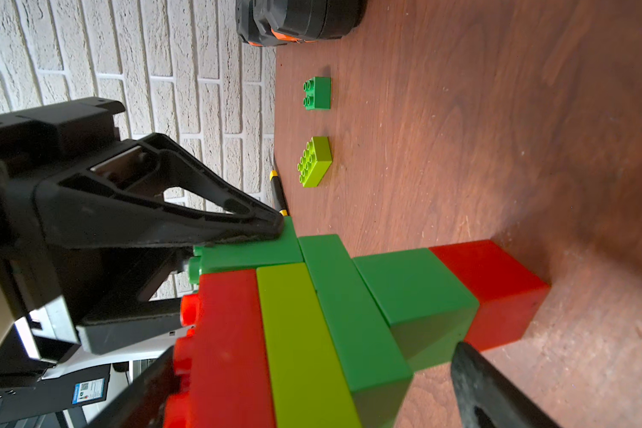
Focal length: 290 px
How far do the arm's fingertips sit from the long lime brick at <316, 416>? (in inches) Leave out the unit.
1.1
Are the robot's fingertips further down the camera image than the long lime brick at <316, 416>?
no
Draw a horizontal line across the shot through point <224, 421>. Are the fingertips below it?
no
